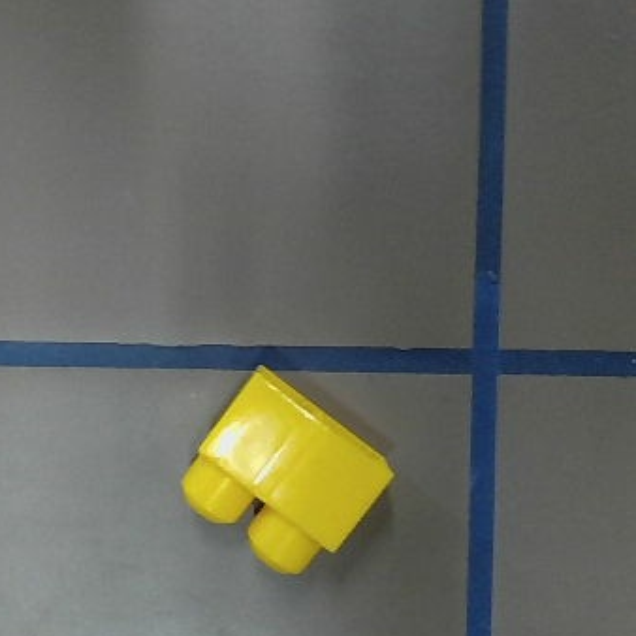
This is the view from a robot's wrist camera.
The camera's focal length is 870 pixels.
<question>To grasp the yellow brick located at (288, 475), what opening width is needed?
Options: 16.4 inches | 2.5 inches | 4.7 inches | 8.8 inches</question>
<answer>2.5 inches</answer>
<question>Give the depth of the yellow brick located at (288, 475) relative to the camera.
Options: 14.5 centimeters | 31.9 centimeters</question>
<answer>31.9 centimeters</answer>
